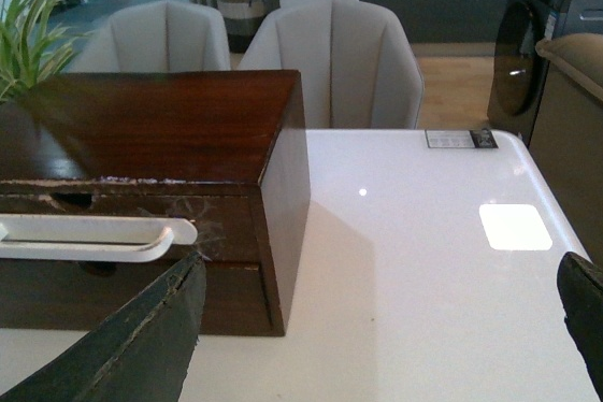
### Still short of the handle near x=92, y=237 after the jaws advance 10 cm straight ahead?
yes

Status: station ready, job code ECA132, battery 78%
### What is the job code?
The job code is ECA132.

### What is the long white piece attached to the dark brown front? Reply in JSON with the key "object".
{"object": "handle"}

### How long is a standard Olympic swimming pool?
A standard Olympic swimming pool is 50 metres long.

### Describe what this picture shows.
A dark brown wooden box with a white handle sits on a glossy white table, with light grey chairs and a plant behind it and dark gripper fingers at the lower edges.

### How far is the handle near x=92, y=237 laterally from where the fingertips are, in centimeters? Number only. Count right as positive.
-22.8

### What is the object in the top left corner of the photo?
A green leafy plant

